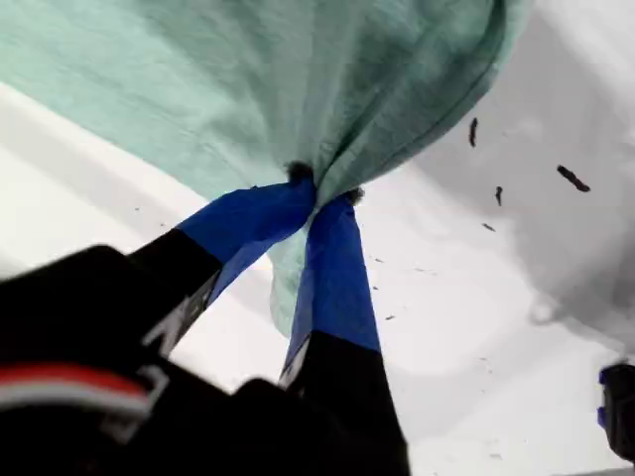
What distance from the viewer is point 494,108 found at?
0.170 m

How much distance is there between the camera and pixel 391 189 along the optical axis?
20.5cm

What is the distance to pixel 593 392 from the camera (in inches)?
10.11

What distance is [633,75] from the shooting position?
0.150 metres
